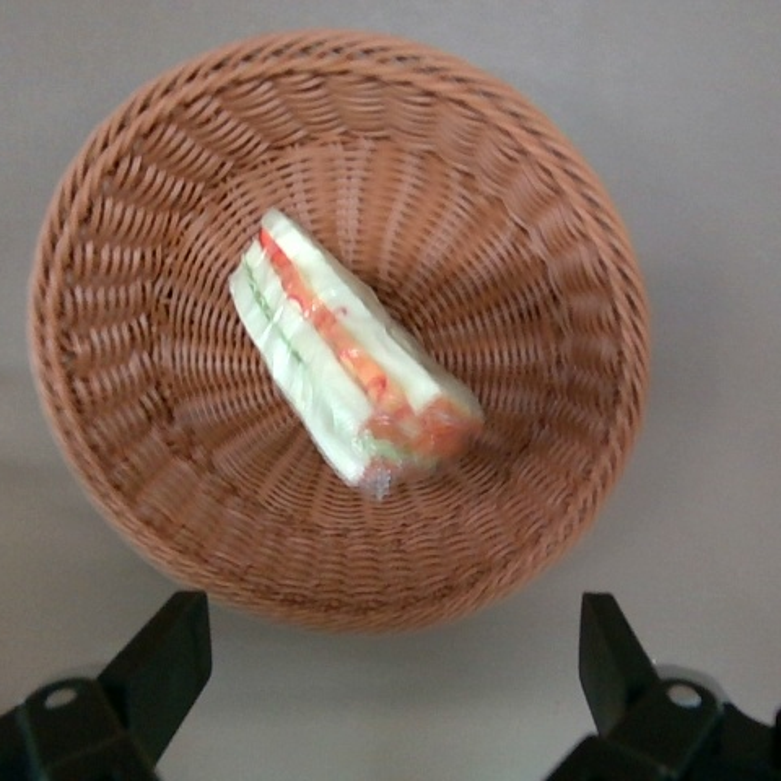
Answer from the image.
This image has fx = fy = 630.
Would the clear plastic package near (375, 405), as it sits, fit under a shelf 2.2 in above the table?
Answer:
nope
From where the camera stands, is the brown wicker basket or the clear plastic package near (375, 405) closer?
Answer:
the clear plastic package
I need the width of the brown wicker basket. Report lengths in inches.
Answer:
11.2 in
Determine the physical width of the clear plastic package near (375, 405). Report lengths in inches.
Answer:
2.1 in
